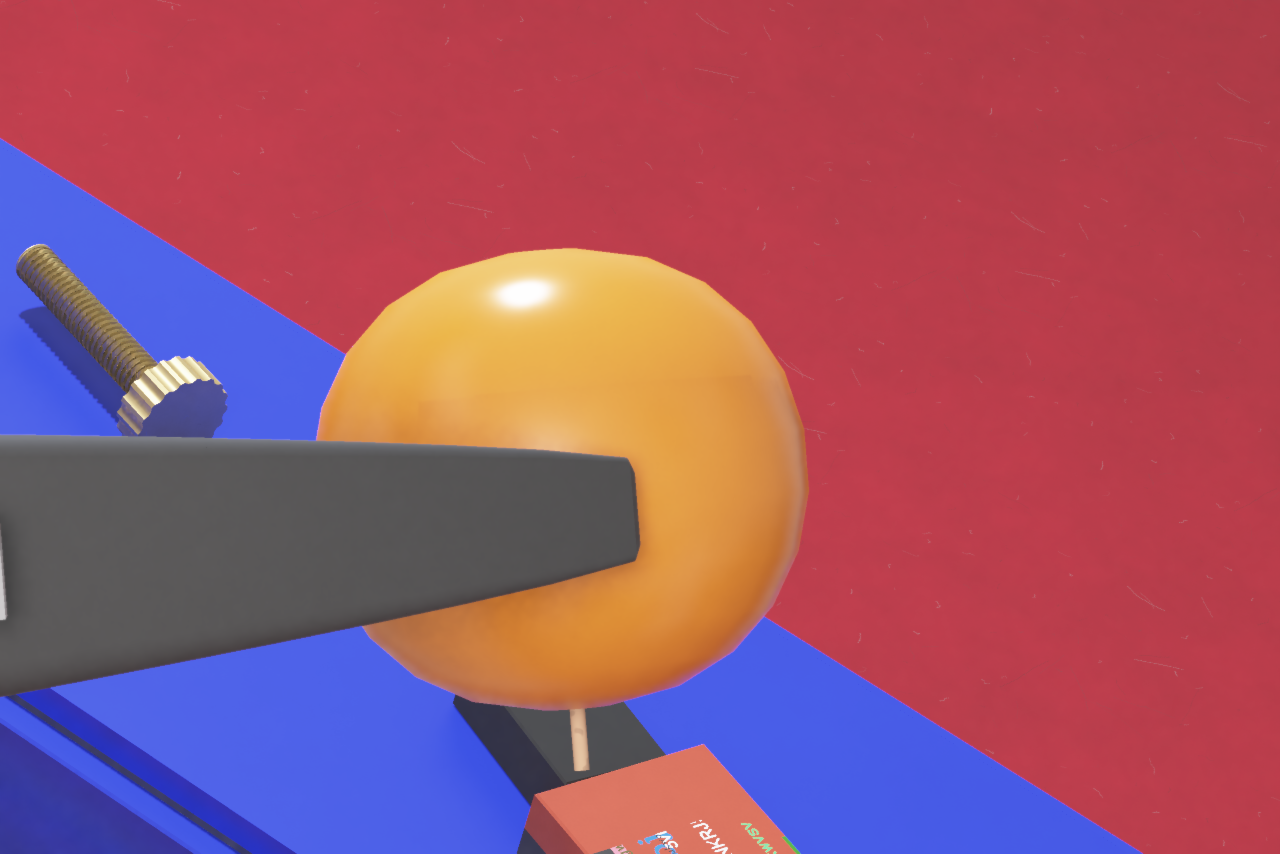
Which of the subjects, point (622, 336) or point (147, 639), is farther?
point (622, 336)

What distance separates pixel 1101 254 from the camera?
2963mm

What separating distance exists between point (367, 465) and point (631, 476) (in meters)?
0.05

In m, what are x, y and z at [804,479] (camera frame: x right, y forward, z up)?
(0.026, 0.786, -0.008)

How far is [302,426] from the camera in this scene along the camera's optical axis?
177.8 centimetres

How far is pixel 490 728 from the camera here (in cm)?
165.8

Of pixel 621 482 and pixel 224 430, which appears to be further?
pixel 224 430

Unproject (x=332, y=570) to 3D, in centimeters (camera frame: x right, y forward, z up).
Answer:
(-4.5, 71.2, -2.1)

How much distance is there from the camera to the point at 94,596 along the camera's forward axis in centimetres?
68.9

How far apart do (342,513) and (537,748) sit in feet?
3.04

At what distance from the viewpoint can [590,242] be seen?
284.4 centimetres

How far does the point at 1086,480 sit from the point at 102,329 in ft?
3.67

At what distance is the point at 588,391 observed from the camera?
755 millimetres

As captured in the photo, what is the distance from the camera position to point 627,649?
2.509 feet

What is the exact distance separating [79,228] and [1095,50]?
1412mm

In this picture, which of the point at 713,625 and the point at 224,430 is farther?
the point at 224,430

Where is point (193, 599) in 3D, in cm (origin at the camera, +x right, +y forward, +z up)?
(-6.4, 69.8, -2.5)

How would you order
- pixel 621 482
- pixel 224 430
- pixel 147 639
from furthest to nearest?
pixel 224 430 → pixel 621 482 → pixel 147 639

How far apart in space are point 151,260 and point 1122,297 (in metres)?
1.19

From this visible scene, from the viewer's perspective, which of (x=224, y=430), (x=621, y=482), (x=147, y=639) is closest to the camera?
(x=147, y=639)

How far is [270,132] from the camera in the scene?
9.361 feet

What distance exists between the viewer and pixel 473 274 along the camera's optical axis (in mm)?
776

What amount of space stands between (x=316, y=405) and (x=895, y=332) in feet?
3.58
